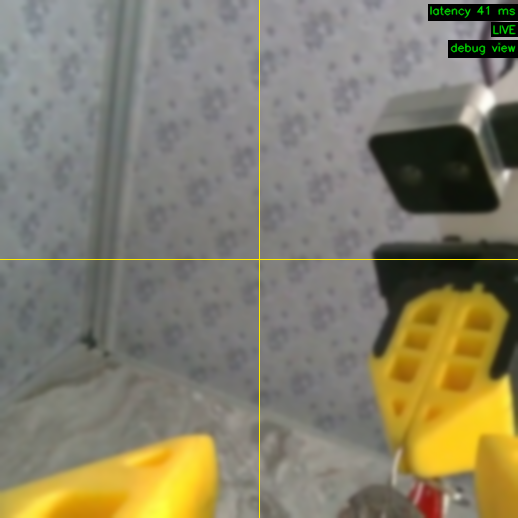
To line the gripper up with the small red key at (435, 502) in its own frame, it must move 7.0 cm down.
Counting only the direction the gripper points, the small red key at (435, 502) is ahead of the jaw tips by 5.1 cm.
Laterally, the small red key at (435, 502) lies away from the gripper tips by 3.0 cm to the right.
